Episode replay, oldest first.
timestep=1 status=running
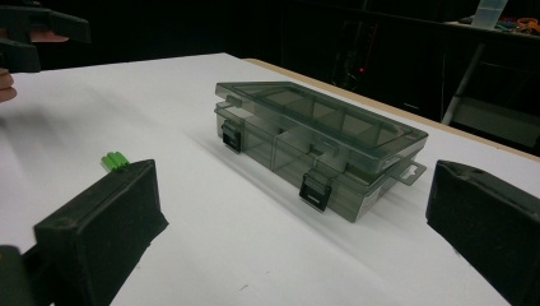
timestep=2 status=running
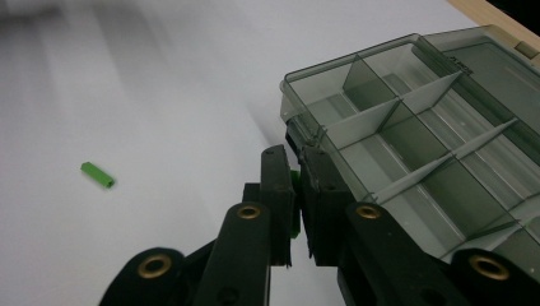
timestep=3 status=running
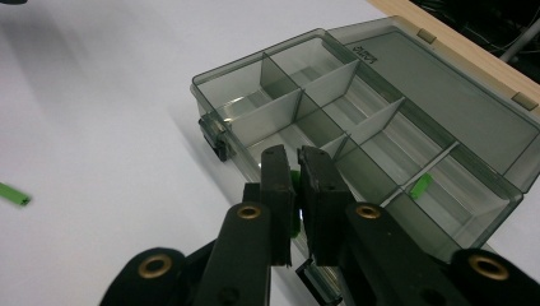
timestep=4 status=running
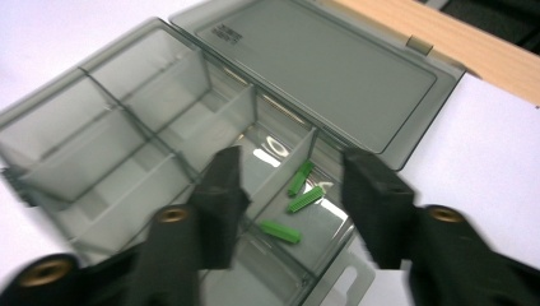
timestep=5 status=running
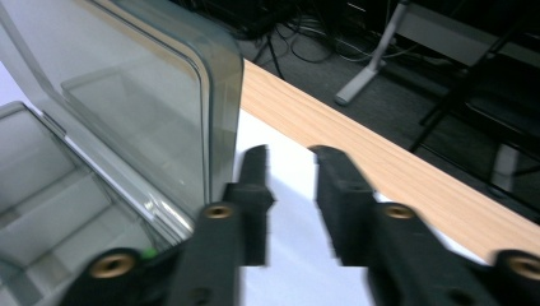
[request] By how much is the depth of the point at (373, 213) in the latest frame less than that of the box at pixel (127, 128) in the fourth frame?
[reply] 0.106 m
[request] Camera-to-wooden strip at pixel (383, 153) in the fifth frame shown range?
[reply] Approx. 0.316 m
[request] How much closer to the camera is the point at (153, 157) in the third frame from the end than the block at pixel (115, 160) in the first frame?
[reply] 0.063 m
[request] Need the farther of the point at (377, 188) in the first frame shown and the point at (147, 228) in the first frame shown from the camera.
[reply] The point at (377, 188) in the first frame shown
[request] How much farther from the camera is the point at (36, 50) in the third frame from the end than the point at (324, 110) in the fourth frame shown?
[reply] 0.047 m
